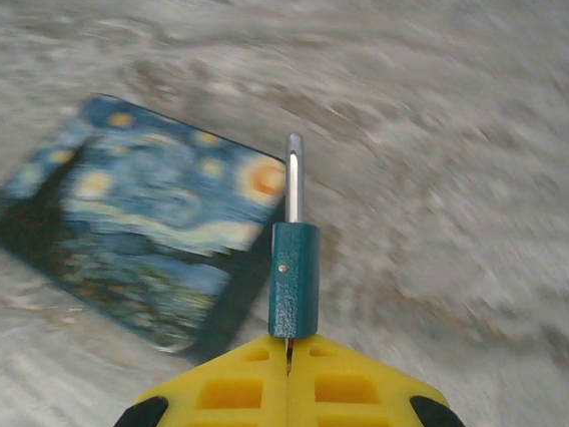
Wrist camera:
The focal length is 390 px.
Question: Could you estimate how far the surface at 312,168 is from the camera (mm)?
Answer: 331 mm.

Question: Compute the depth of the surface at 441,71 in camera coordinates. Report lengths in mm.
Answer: 377 mm.

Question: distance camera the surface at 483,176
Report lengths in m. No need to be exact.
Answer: 0.31 m.

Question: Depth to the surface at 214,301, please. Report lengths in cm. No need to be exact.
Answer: 20 cm.

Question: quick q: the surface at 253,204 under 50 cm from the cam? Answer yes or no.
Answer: Yes.

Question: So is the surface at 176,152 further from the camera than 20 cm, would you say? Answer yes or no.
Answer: Yes.

